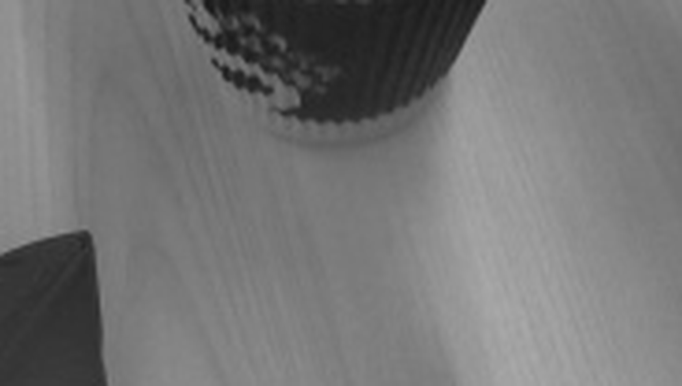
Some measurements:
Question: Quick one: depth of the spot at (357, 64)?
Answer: Somewhere near 140 mm.

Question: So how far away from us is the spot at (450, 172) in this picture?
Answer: That's 183 mm.

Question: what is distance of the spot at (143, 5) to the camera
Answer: 198 mm.

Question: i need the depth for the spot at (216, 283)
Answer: I'd estimate 172 mm.

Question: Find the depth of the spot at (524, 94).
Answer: The spot at (524, 94) sits about 191 mm away.

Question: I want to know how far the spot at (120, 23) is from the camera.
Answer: Estimated at 196 mm.

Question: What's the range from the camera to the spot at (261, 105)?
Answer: Approximately 168 mm.

